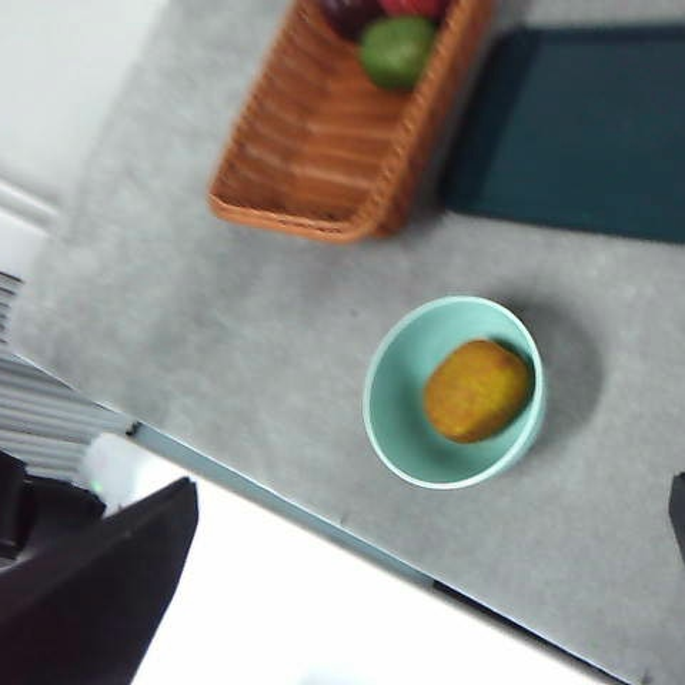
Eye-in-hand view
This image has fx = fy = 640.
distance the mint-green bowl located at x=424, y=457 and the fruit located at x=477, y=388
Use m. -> Best guess: 0.062 m.
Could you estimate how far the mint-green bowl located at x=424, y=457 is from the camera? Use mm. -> Roughly 420 mm.
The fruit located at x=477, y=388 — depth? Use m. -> The depth is 0.396 m.
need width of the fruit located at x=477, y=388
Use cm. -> Roughly 6.8 cm.
